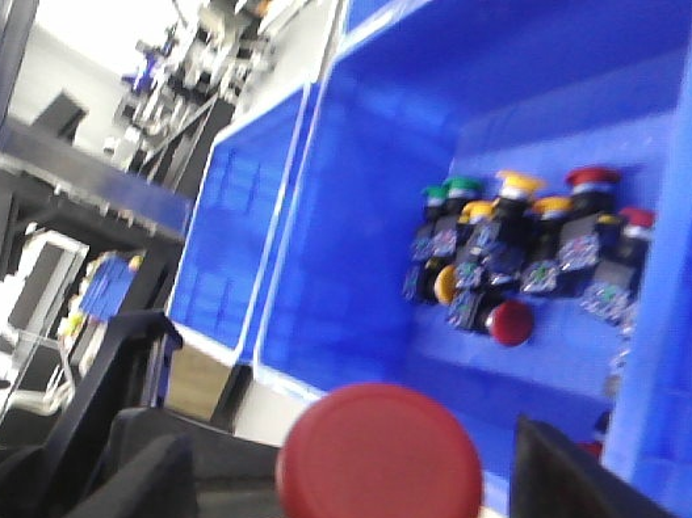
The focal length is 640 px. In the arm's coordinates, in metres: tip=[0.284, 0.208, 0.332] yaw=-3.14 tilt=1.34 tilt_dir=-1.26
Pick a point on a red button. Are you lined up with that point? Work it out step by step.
Red button: pixel (378, 472)
Going straight down, the gripper lands at: (355, 477)
Gap right in the image ≈ 0.003 m
Gap up in the image ≈ 0.000 m
Image right, in the arm's axes = (cos(yaw), sin(yaw)) = (cos(-3.14), sin(-3.14)) = (-1.000, -0.002)
Image up, in the arm's axes = (-sin(yaw), cos(yaw)) = (0.002, -1.000)
Move = gap right · image right + gap up · image up = 0.003 · (-1.000, -0.002) + 0.000 · (0.002, -1.000) = (-0.003, 0.000) m
Target = tip + move = (0.284, 0.208) + (-0.003, 0.000) = (0.281, 0.208) m
Length of the move = √((-0.003)² + 0.000²) = 0.003 m
Lined up (within 0.02 m)? 0.003 < 0.02, so yes
